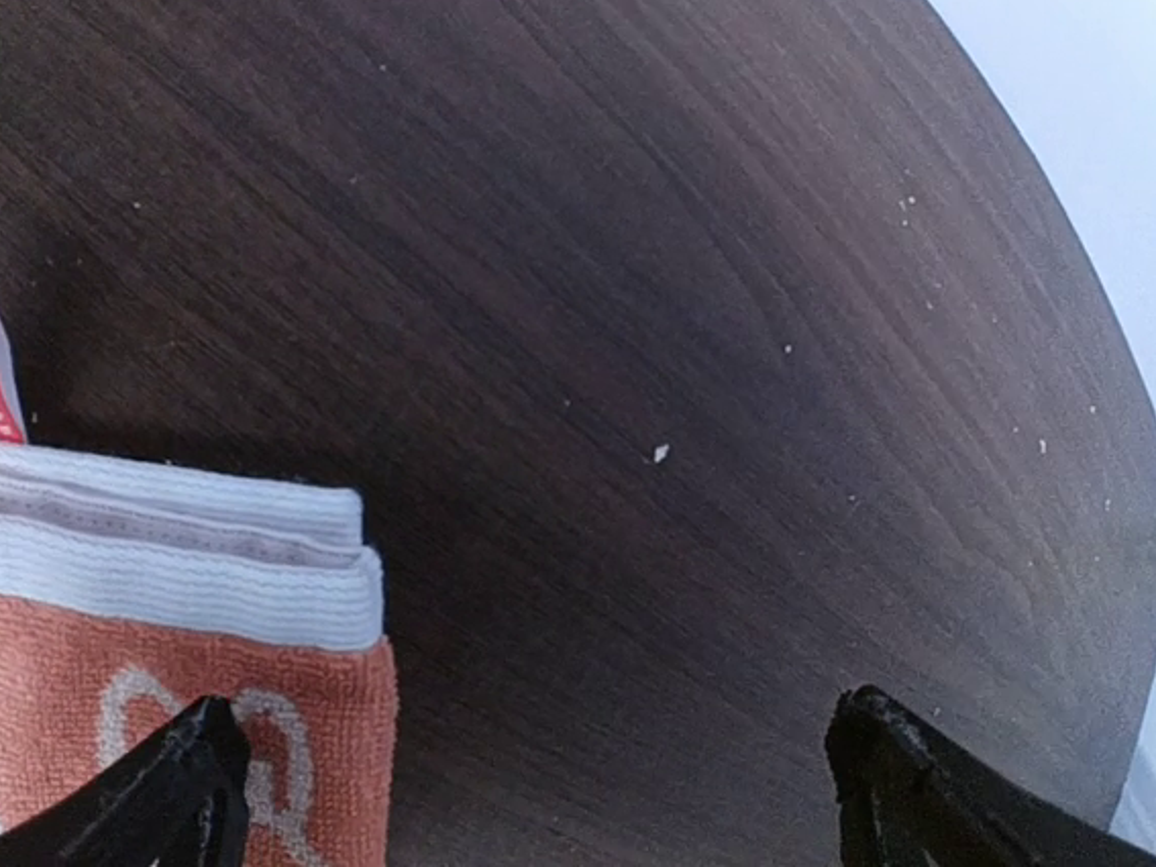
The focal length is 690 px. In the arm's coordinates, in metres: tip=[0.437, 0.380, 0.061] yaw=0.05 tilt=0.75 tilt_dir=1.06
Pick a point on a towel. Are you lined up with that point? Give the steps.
Towel: at (60, 596)
Going straight down, the gripper lands at: (450, 684)
Offset right in the image ≈ -0.072 m
Offset up in the image ≈ 0.020 m
Image right, in the arm's axes = (cos(yaw), sin(yaw)) = (cos(0.05), sin(0.05)) = (0.999, 0.050)
Image up, in the arm's axes = (-sin(yaw), cos(yaw)) = (-0.050, 0.999)
Move = offset right × image right + offset up × image up = -0.072 × (0.999, 0.050) + 0.020 × (-0.050, 0.999) = (-0.073, 0.016) m
New position = tip + move = (0.437, 0.380) + (-0.073, 0.016) = (0.364, 0.396) m
Distance to move = √((-0.073)² + 0.016²) = 0.075 m
Lined up (within 0.02 m)? 0.075 ≥ 0.02, so no
